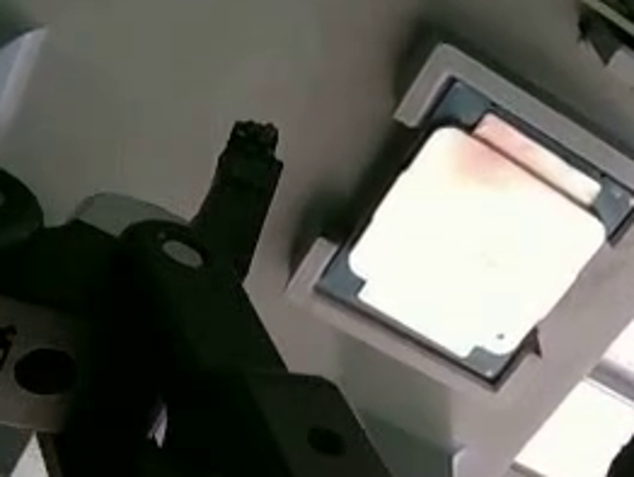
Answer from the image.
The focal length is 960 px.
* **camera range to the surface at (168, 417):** 99 millimeters
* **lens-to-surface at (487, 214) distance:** 195 millimeters
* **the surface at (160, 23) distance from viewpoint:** 201 millimeters
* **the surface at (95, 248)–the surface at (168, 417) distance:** 23 millimeters
